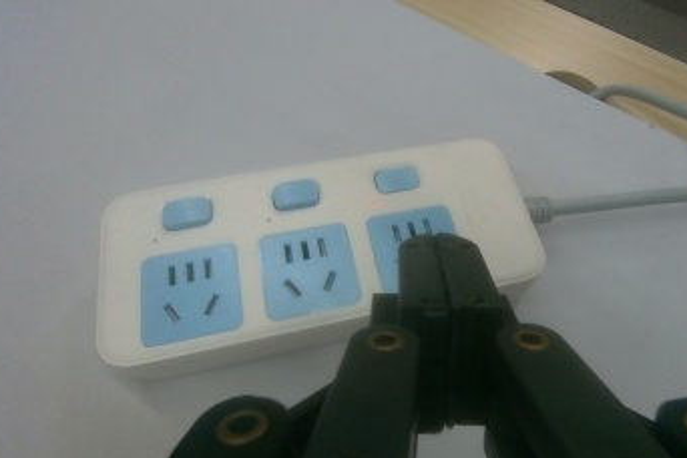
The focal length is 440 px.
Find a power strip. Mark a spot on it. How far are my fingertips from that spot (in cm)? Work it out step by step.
Where the fingertips would meet: at (429, 266), depth ~ 11.2 cm
Power strip: at (250, 260), depth ~ 16.4 cm
Ahead = object depth - fingertip depth = 16.4 - 11.2 = 5.2 cm
Right of the fingertips ~ -6.3 cm
Down from the fingertips ~ 0.1 cm
Total distance = sqrt(ahead**2 + right**2 + down**2) = sqrt(5.2**2 + (-6.3)**2 + 0.1**2) = 8.2 cm
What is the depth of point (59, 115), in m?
0.23
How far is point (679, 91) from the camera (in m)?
0.30
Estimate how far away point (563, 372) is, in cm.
6.4
